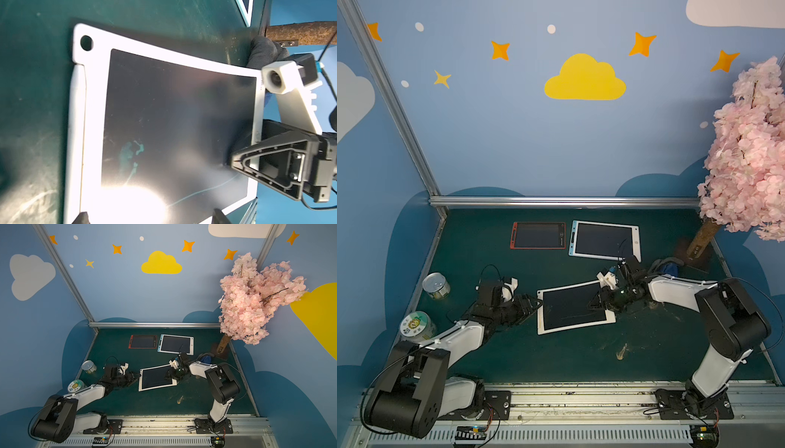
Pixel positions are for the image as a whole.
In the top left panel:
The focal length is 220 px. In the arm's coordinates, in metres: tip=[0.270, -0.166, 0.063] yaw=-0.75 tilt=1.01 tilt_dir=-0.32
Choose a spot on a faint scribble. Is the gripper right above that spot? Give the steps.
Faint scribble: at (197, 192)
Where the gripper would land: (82, 182)
Error right in the picture ~ 0.126 m
Error up in the picture ~ -0.060 m
Picture right, in the arm's axes = (cos(yaw), sin(yaw)) = (cos(-0.75), sin(-0.75)) = (0.732, -0.682)
Picture up, in the arm's axes = (-sin(yaw), cos(yaw)) = (0.682, 0.732)
Move = error right * picture right + error up * picture up = 0.126 * (0.732, -0.682) + (-0.060) * (0.682, 0.732) = (0.051, -0.130) m
New position = tip + move = (0.270, -0.166) + (0.051, -0.130) = (0.321, -0.296) m
Length of the move = sqrt(0.051**2 + (-0.130)**2) = 0.140 m
Lined up (within 0.02 m)? 0.140 >= 0.02, so no
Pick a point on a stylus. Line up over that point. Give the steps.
Stylus: at (76, 114)
Where the gripper would land: (82, 182)
Error right in the picture ~ -0.002 m
Error up in the picture ~ 0.035 m
Picture right, in the arm's axes = (cos(yaw), sin(yaw)) = (cos(-0.75), sin(-0.75)) = (0.732, -0.682)
Picture up, in the arm's axes = (-sin(yaw), cos(yaw)) = (0.682, 0.732)
Move = error right * picture right + error up * picture up = -0.002 * (0.732, -0.682) + 0.035 * (0.682, 0.732) = (0.022, 0.027) m
New position = tip + move = (0.270, -0.166) + (0.022, 0.027) = (0.292, -0.139) m
Length of the move = sqrt(0.022**2 + 0.027**2) = 0.035 m
Already lined up (within 0.02 m)? 0.035 >= 0.02, so no
